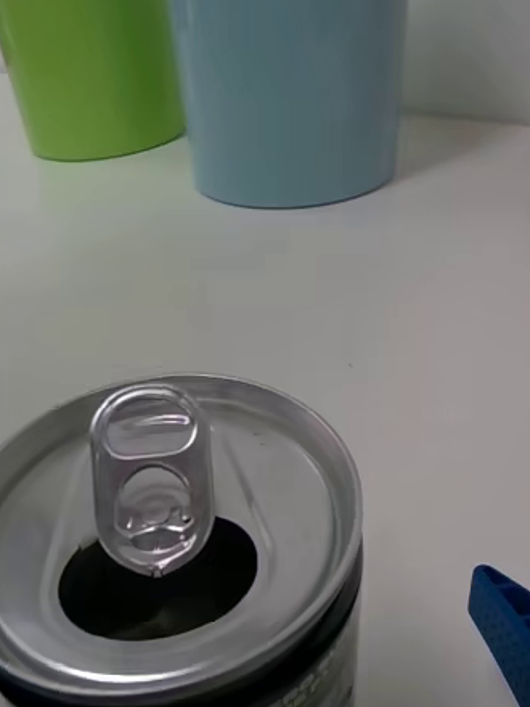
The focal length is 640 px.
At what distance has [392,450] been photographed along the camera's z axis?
0.232m

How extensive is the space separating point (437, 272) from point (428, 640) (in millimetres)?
221

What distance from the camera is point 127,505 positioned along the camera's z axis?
0.253 feet

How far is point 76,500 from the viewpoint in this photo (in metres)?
0.081

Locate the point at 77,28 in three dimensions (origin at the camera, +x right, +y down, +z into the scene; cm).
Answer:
(-14.6, -25.3, 50.7)

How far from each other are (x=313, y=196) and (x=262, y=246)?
6.5cm

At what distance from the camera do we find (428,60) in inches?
22.58

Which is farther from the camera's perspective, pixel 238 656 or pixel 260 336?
pixel 260 336

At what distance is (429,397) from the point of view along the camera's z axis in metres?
0.257

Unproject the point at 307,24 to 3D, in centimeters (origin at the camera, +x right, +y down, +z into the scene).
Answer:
(2.4, -18.5, 37.5)

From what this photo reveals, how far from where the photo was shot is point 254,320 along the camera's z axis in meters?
0.316

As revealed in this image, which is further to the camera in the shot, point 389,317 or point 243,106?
point 243,106

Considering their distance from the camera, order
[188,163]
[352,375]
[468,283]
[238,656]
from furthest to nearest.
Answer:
1. [188,163]
2. [468,283]
3. [352,375]
4. [238,656]

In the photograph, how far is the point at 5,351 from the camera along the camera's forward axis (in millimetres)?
308

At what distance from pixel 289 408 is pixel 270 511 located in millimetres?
17

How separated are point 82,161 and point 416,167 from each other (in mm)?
285

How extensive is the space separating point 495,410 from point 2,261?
31.0 cm

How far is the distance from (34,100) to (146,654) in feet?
1.871

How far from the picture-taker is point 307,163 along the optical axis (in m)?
0.417

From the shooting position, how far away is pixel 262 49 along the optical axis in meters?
0.382

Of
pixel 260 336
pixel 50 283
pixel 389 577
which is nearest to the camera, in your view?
pixel 389 577

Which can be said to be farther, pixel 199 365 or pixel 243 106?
pixel 243 106

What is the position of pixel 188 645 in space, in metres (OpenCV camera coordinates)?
(-0.008, 0.030, 0.062)
